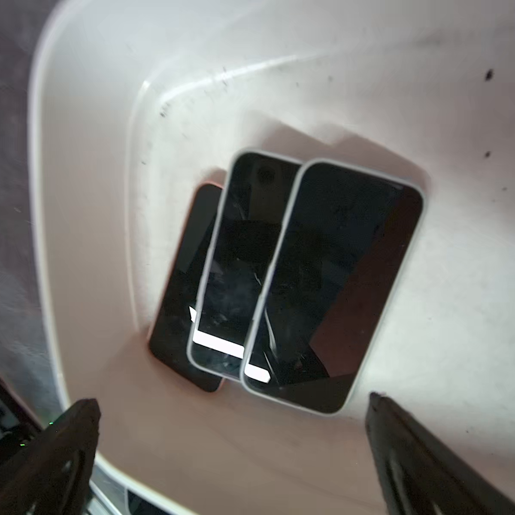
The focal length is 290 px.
What is the Euclidean distance from the gripper fingertips to the top phone at column 335, row 286, in mm? Answer: about 116 millimetres
